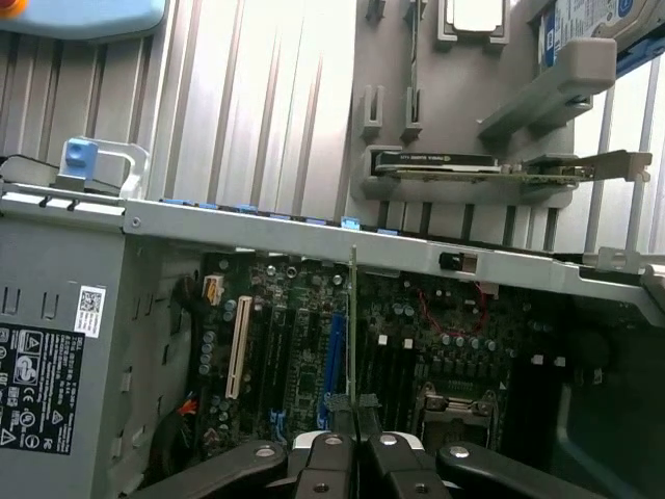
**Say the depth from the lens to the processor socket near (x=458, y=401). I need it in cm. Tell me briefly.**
Around 35.7 centimeters.

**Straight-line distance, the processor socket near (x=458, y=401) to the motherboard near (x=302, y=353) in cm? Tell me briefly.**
Close to 14.3 centimeters.

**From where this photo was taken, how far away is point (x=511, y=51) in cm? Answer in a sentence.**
Point (x=511, y=51) sits about 37.7 centimeters away.

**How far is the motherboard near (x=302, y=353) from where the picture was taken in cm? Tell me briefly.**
35.9 centimeters, roughly.

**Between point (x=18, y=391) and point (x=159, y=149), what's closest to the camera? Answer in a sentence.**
Point (x=18, y=391) is the nearer one.

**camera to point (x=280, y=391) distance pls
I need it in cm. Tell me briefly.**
About 35.7 centimeters.

